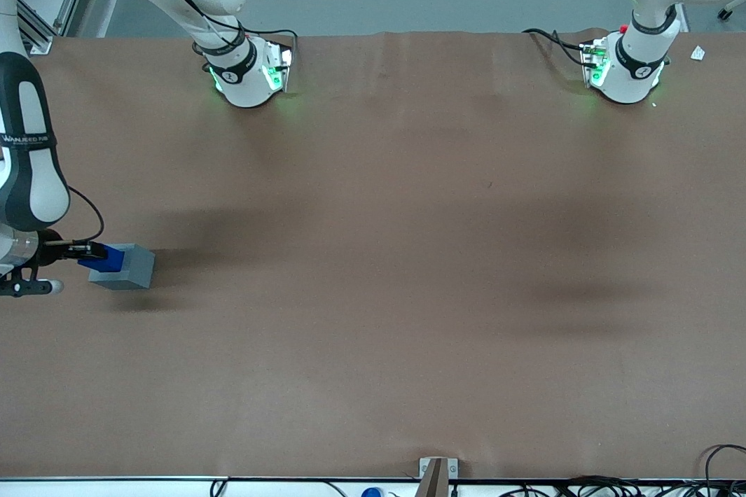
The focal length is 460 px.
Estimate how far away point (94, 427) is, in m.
1.001
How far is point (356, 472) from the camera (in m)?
0.965
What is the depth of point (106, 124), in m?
1.289
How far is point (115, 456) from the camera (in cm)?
98.4
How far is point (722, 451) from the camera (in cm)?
96.6
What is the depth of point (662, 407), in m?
0.997
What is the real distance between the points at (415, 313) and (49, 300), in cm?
87.3
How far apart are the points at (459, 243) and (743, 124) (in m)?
0.848
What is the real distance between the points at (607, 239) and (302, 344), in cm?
77.3
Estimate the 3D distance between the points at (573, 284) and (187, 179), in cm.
102.7
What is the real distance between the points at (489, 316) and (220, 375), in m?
0.627
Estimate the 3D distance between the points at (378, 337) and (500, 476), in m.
0.392
